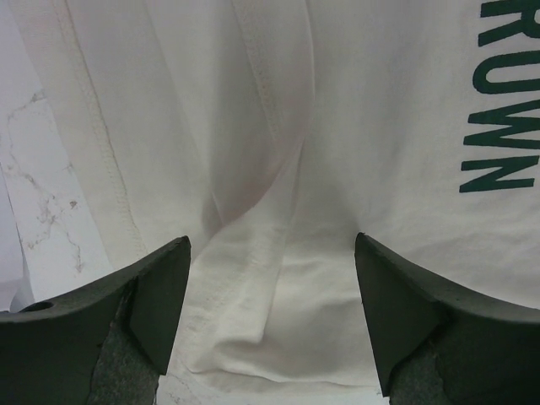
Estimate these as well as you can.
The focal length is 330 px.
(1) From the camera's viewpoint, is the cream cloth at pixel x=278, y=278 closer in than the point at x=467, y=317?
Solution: Nope.
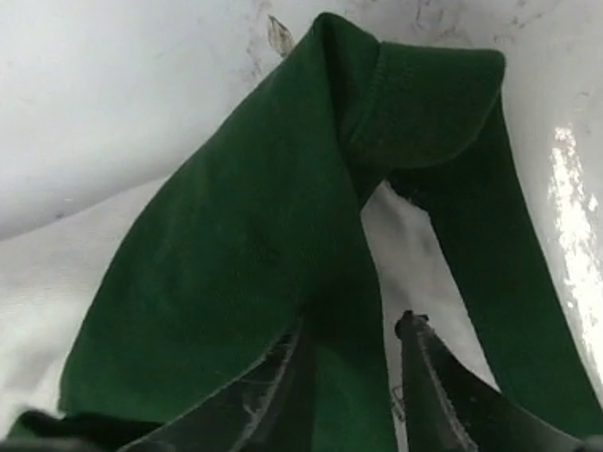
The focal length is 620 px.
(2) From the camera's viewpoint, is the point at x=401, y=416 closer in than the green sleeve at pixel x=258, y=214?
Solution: Nope.
